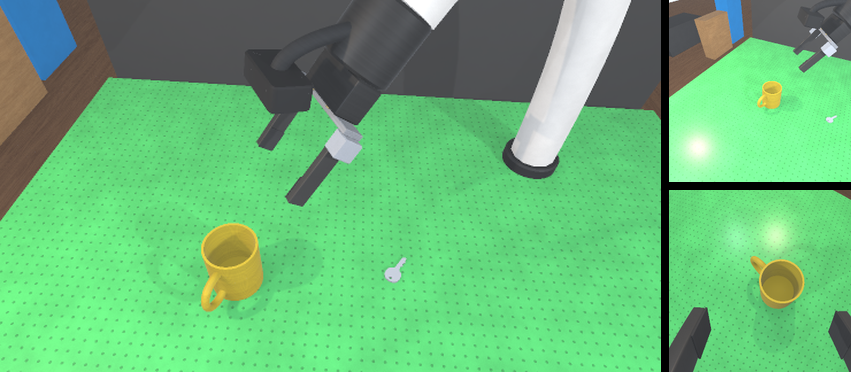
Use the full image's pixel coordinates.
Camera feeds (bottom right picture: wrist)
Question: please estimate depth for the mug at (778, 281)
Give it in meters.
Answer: It's 0.299m away.

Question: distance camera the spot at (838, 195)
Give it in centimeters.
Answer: About 37.4cm from the camera.

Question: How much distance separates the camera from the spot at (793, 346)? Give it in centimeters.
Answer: Approximately 26.7cm.

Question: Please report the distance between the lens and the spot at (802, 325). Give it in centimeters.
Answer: About 27.8cm from the camera.

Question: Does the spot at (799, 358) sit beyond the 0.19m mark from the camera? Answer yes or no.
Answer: yes

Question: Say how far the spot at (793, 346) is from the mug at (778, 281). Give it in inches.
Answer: Just about 5.1in.

